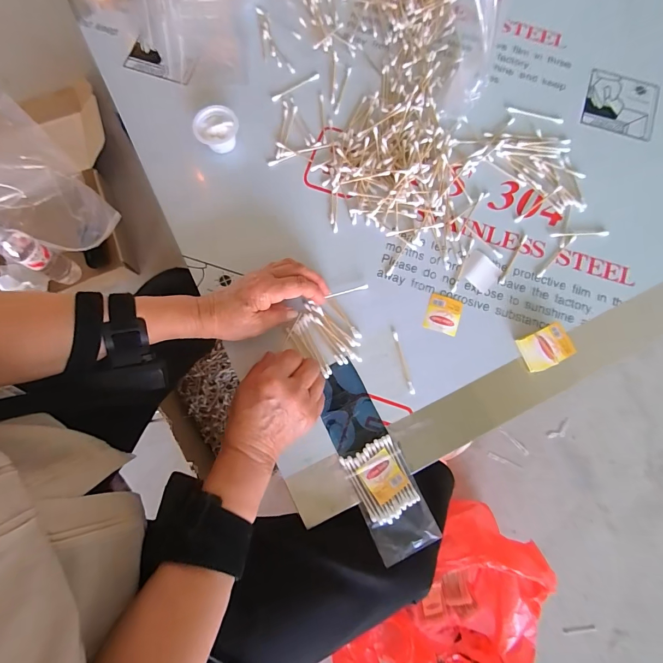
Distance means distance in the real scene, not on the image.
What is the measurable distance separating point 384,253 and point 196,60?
14.31 inches

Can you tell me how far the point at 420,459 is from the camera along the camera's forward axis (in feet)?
1.292

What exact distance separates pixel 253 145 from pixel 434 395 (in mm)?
384

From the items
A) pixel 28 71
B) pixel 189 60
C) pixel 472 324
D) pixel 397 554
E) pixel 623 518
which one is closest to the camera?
pixel 397 554

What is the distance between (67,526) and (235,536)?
0.125 metres

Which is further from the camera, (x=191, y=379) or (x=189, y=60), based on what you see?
(x=191, y=379)

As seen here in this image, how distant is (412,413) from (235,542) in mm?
218

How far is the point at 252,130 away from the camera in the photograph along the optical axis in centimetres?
46.4

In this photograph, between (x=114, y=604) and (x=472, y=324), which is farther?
(x=472, y=324)

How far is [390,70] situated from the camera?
0.480m

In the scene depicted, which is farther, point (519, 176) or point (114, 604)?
point (519, 176)

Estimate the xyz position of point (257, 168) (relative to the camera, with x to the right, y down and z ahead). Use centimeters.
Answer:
(-9.5, -20.9, 45.9)

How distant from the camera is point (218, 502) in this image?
0.307 metres

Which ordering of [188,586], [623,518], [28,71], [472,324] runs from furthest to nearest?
[28,71] → [623,518] → [472,324] → [188,586]

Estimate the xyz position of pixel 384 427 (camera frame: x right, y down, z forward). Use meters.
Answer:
(0.059, 0.108, 0.400)

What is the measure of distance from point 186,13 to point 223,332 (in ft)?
1.469

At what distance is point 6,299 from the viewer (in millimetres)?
284

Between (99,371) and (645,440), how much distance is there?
1127 millimetres

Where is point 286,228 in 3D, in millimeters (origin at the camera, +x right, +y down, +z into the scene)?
(-56, -130, 449)

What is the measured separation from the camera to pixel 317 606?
33.2 centimetres

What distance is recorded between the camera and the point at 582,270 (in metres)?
0.437

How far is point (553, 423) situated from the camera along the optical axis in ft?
2.815

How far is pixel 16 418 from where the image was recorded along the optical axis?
304mm
